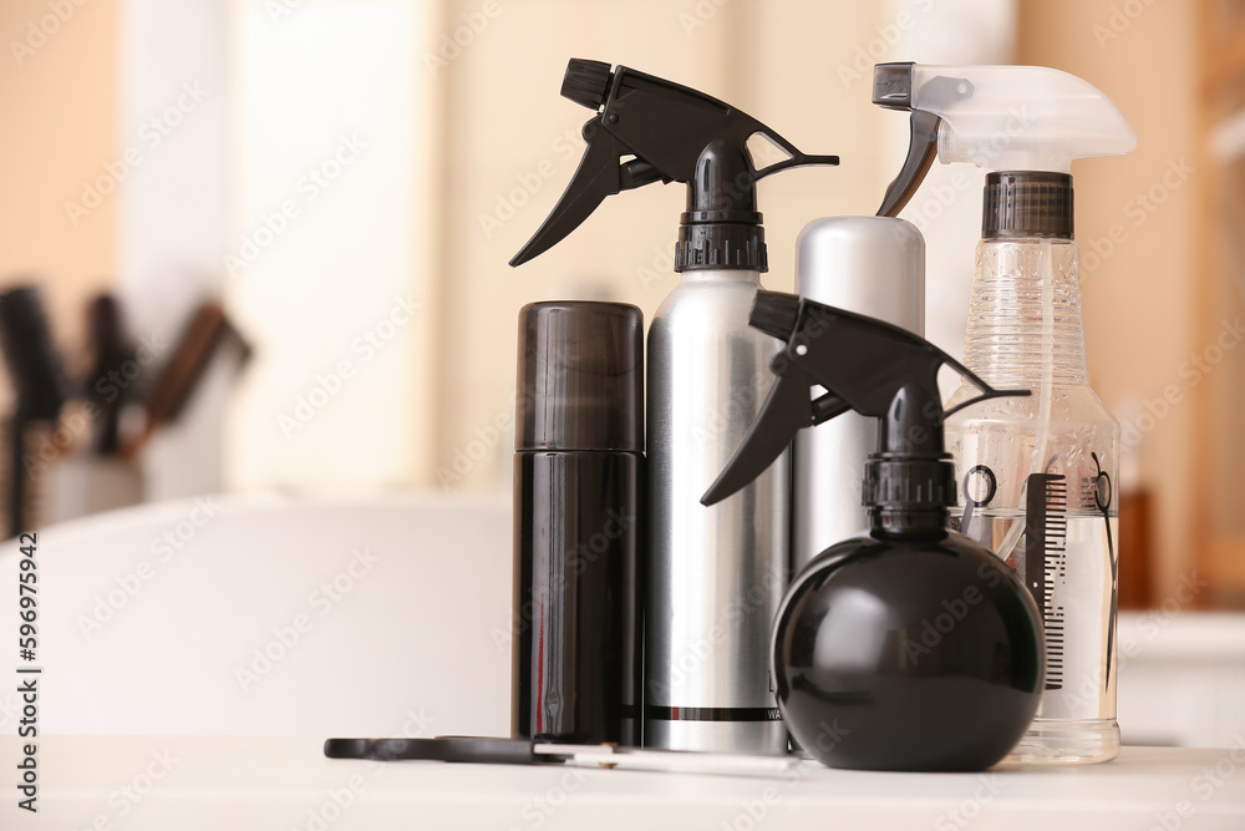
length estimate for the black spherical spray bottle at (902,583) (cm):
17
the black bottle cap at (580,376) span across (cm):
5
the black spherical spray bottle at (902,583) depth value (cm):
63
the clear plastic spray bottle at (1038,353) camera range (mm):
704
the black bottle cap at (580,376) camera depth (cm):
69
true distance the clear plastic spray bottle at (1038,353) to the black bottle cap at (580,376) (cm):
18
